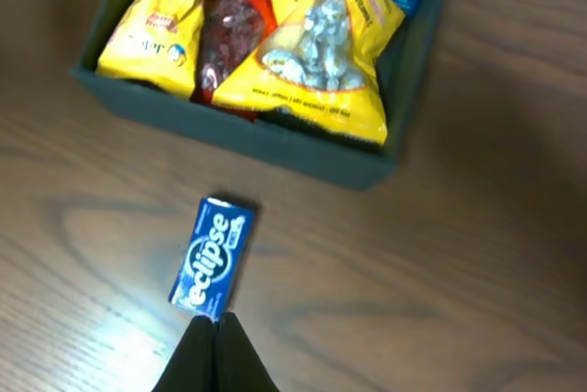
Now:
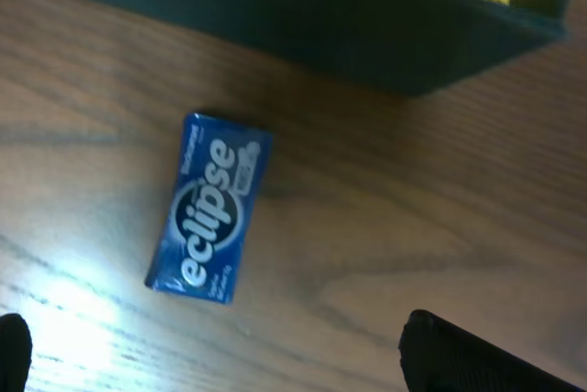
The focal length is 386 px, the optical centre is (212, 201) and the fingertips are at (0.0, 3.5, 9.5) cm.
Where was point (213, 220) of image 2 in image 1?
[212, 263]
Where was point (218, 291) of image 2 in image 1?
[212, 309]
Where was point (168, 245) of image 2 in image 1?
[183, 276]
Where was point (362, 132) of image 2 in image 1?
[322, 213]
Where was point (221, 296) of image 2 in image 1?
[213, 312]
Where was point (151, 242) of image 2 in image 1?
[175, 275]
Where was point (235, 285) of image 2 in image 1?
[225, 307]
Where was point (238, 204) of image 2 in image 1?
[228, 254]
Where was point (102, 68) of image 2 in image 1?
[159, 166]
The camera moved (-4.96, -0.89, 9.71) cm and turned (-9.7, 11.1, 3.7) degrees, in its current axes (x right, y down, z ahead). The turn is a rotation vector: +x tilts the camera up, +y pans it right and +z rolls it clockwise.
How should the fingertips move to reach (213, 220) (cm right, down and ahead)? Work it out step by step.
Match in image 1: (212, 263)
Lens distortion: small
Corrected for the turn = (212, 263) rotated by (9.7, -11.1, -3.7) degrees = (139, 200)
Shift in x = 139 - 213 = -74 px
Pixels from centre = 139 - 212 = -73 px
Depth = (focal length * move right - pixels from centre * move ahead) / shift = (386 * (-4.96) - (-73) * 9.71) / (-74) = (-1914.56 - (-708.83)) / (-74) = -1205.73 / (-74) = 16.3 cm
Right of the camera = (x - centre x) * depth / focal length = (213 - 212) * 16.3 / 386 = 0.0 cm
Down from the camera = (y - centre y) * depth / focal length = (220 - 201) * 16.3 / 386 = 0.8 cm
From the fingertips = (right, down, depth) - fingertips = (0.0, 0.8, 16.3) - (0.0, 3.5, 9.5) = (0.0, -2.7, 6.8) cm
If I closed now, would that point be between the fingertips? no
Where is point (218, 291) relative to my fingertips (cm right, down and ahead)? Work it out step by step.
Match in image 1: (212, 309)
Lens distortion: small
Corrected for the turn = (212, 309) rotated by (9.7, -11.1, -3.7) degrees = (142, 244)
Shift in x = 142 - 218 = -76 px
Pixels from centre = 142 - 212 = -70 px
Depth = (focal length * move right - pixels from centre * move ahead) / shift = (386 * (-4.96) - (-70) * 9.71) / (-76) = (-1914.56 - (-679.7)) / (-76) = -1234.86 / (-76) = 16.2 cm
Right of the camera = (x - centre x) * depth / focal length = (218 - 212) * 16.2 / 386 = 0.3 cm
Down from the camera = (y - centre y) * depth / focal length = (291 - 201) * 16.2 / 386 = 3.8 cm
From the fingertips = (right, down, depth) - fingertips = (0.3, 3.8, 16.2) - (0.0, 3.5, 9.5) = (0.3, 0.3, 6.7) cm
If I closed now, would that point be between the fingertips? no
